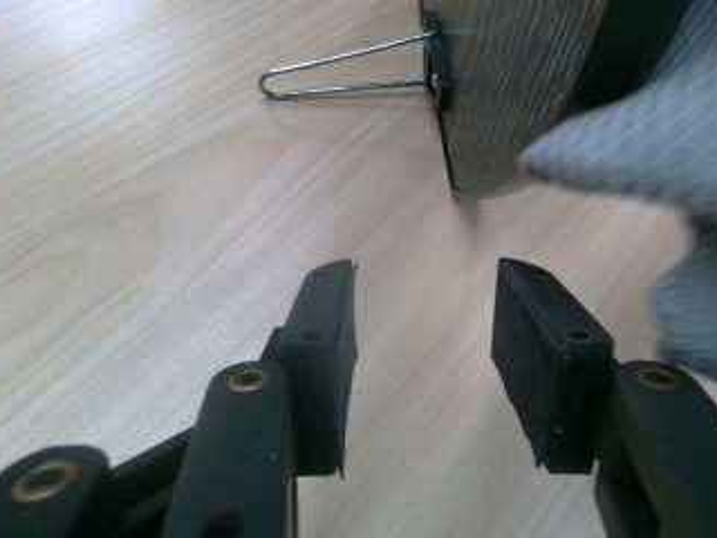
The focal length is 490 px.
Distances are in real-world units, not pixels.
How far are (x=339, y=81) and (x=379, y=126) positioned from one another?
0.03 metres

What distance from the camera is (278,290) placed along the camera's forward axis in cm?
16.6

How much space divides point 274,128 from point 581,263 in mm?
133

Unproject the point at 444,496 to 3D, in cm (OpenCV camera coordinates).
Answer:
(2.6, 6.8, 14.5)

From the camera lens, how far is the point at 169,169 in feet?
0.60

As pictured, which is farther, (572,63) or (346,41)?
(346,41)

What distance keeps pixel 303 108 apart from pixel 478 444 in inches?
5.74

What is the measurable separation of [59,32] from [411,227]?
16.5 centimetres

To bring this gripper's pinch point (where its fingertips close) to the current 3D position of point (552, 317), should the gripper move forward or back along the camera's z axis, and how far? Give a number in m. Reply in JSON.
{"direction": "back", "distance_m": 0.036}

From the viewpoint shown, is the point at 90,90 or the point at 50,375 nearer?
the point at 50,375

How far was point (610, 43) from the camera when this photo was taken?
7.8cm

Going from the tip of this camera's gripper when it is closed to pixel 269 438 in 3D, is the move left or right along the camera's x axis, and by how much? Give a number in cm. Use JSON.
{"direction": "left", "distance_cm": 2.5}

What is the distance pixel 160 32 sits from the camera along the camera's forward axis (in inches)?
8.30

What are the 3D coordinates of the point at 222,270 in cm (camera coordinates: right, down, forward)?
(-4.6, 0.0, 16.7)

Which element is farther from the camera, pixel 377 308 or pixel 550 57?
pixel 377 308

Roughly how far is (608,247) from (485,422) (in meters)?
0.09

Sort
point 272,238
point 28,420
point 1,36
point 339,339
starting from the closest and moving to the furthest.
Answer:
point 339,339 → point 28,420 → point 272,238 → point 1,36

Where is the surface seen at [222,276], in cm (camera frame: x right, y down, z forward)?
(-4.5, 0.3, 16.6)

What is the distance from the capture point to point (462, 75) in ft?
0.53

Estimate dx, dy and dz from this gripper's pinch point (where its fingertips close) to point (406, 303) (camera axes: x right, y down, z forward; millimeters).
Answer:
(3, 5, 57)

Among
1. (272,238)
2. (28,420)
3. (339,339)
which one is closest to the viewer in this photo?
(339,339)

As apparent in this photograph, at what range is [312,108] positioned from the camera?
0.669ft

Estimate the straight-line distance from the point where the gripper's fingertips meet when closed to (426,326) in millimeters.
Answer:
56

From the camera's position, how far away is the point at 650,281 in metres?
0.19

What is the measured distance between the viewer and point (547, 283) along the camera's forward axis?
0.09 m

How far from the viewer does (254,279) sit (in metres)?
0.17

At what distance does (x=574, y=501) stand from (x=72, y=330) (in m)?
0.16
